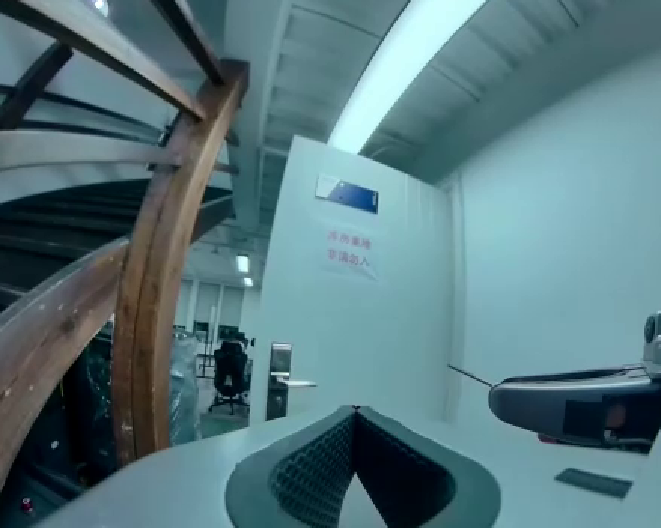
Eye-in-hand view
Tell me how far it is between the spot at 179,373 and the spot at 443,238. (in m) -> 1.54m
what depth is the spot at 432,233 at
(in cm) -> The depth is 104cm.
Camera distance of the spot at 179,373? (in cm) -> Roughly 101cm.
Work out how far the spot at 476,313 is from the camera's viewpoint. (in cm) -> That's 85cm.
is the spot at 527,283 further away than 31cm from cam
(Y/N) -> Y
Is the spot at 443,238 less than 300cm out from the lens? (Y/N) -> Y
